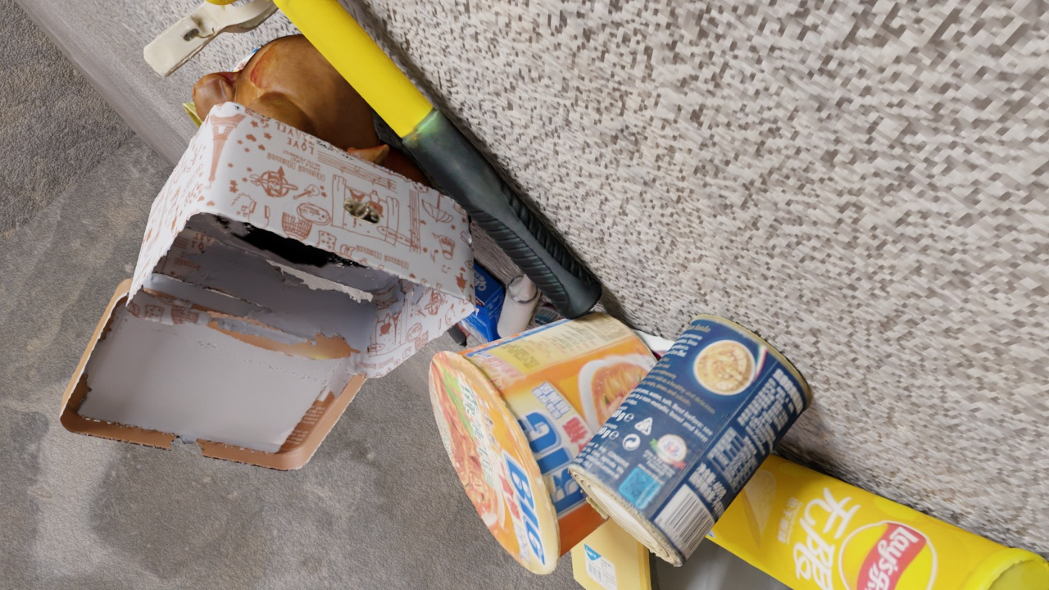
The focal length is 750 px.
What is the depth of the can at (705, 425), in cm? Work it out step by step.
Edges: (767, 342), (620, 526)
Actual size parallel to the image plane ≈ 12.3 cm
Size in pixels = √((767 - 620)² + (526 - 342)²) = 236 px
Depth = focal length · actual size / size in pixels = 750 · 12.3 / 236 = 39.1 cm
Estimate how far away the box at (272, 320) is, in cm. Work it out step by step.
Edges: (298, 130), (151, 447)
Actual size parallel to the image plane ≈ 23.2 cm
Size in pixels = √((298 - 151)² + (447 - 130)²) = 349 px
Depth = focal length · actual size / size in pixels = 750 · 23.2 / 349 = 49.9 cm
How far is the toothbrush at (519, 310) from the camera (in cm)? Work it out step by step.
Edges: (526, 275), (511, 336)
Actual size parallel to the image plane ≈ 5.0 cm
Size in pixels = √((526 - 511)² + (336 - 275)²) = 63 px
Depth = focal length · actual size / size in pixels = 750 · 5.0 / 63 = 59.5 cm
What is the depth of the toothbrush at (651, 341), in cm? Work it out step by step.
Edges: (537, 309), (672, 342)
Actual size parallel to the image plane ≈ 9.7 cm
Size in pixels = √((672 - 537)² + (342 - 309)²) = 139 px
Depth = focal length · actual size / size in pixels = 750 · 9.7 / 139 = 52.3 cm
